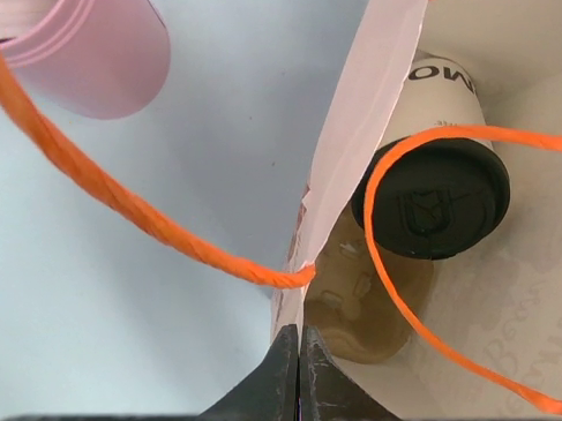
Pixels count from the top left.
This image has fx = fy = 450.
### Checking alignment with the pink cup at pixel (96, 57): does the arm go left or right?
In the photo, the pink cup at pixel (96, 57) is found to the left of the gripper.

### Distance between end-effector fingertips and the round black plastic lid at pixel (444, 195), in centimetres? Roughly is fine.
The round black plastic lid at pixel (444, 195) lies roughly 14 cm from the fingertips.

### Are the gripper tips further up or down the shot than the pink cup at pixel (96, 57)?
In the shot, the gripper tips appear further down.

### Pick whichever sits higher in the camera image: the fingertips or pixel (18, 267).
Pixel (18, 267) is higher in the camera image.

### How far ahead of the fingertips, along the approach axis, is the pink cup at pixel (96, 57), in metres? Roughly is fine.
In the pointing direction, the distance still to close between the jaws and the pink cup at pixel (96, 57) is 0.18 m.

